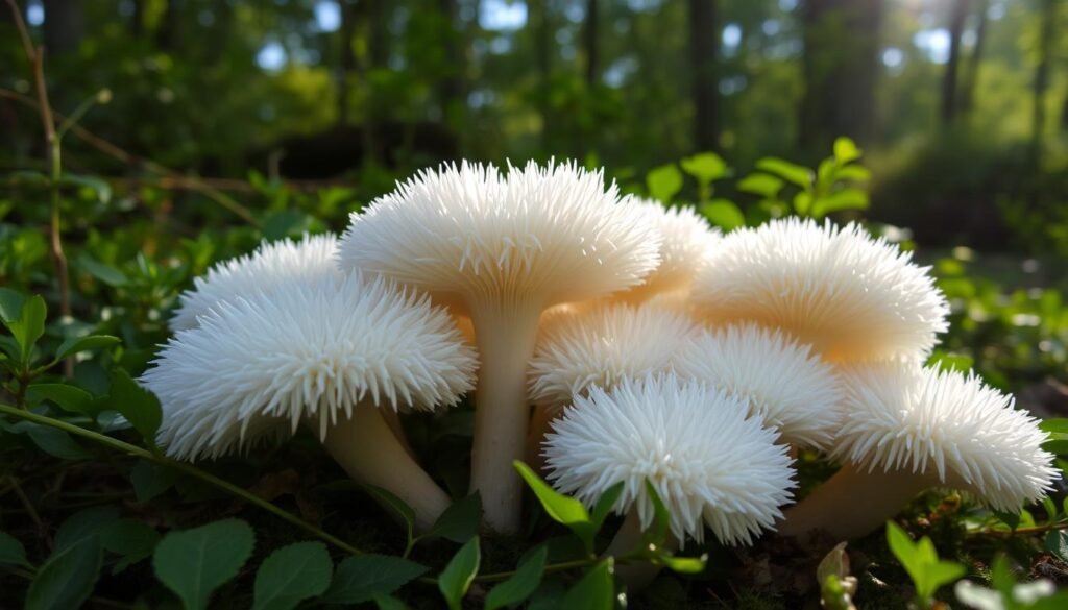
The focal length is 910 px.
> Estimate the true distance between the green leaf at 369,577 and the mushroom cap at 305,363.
about 68 mm
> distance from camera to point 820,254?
about 336 mm
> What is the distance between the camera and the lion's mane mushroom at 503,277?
about 307 mm
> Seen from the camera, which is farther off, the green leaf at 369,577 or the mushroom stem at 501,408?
the mushroom stem
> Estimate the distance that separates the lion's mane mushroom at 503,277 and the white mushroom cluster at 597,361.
about 43 mm
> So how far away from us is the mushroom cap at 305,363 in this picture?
about 267 mm
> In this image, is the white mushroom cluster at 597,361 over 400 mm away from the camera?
no
